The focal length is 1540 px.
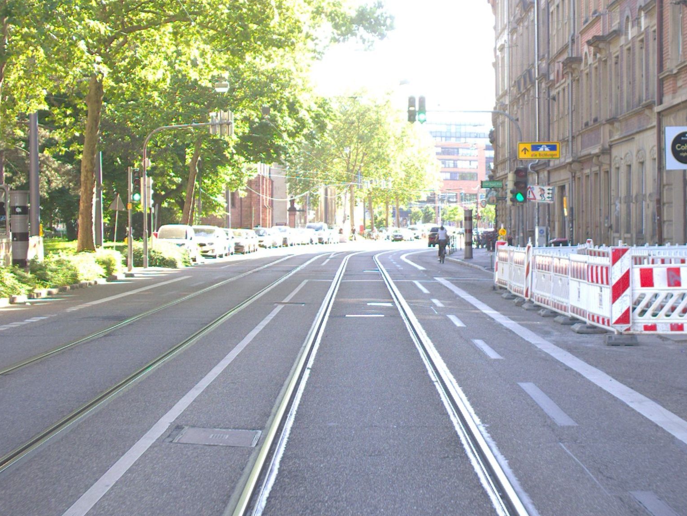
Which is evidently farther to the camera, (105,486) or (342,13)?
(342,13)

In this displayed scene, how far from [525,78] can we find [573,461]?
6752cm

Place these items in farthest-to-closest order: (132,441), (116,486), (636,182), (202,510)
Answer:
(636,182) → (132,441) → (116,486) → (202,510)

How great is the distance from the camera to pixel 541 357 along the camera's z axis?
17384mm

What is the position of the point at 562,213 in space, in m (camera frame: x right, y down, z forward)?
(8.68, -1.75, 60.81)

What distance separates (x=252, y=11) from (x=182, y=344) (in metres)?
21.3

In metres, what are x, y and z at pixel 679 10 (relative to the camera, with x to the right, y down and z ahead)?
(8.16, -5.98, 37.18)

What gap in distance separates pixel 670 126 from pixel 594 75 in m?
13.5

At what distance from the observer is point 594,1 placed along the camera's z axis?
52676 mm

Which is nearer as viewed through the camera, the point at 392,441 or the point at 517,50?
the point at 392,441

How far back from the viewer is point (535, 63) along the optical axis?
71.1 m

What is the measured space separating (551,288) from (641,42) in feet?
53.5

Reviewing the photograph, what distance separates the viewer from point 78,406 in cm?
1281

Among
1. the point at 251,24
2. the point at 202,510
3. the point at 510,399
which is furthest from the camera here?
the point at 251,24

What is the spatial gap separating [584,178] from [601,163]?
277 cm

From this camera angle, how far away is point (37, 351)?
18156 mm

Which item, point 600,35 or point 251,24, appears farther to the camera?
point 600,35

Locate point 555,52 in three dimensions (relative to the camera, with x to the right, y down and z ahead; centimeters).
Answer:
(859, -825, 6213)

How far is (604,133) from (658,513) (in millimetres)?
42342

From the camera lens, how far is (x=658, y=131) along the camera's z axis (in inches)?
1570

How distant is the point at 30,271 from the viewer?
3306 cm

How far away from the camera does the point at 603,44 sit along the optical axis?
49675 mm

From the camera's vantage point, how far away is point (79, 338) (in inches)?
782
